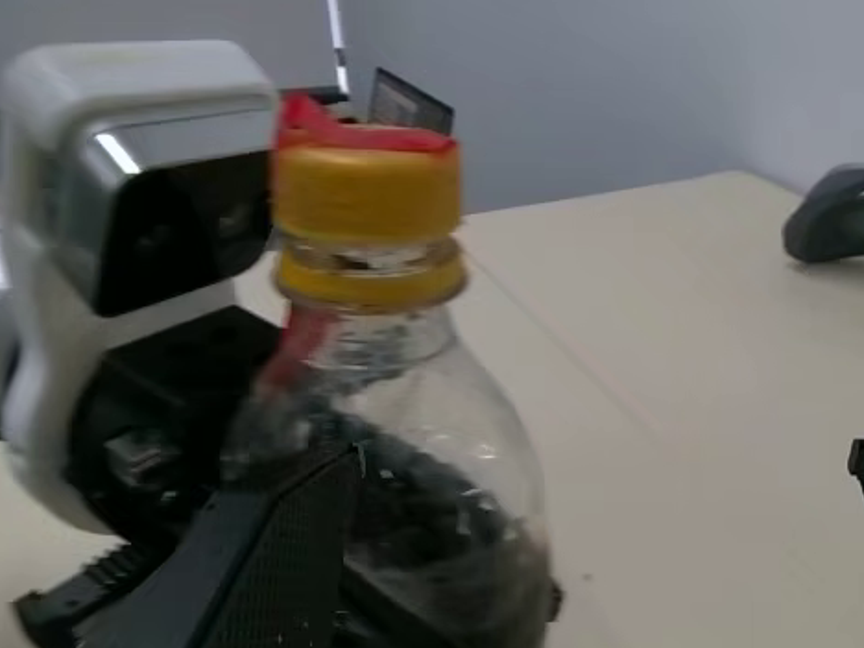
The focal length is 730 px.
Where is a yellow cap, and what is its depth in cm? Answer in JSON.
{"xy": [366, 196], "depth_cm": 10.1}
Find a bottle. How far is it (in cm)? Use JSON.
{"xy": [366, 266], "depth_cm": 10.8}
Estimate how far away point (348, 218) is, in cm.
10.2
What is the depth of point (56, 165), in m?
0.117
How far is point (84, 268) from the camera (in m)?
0.128
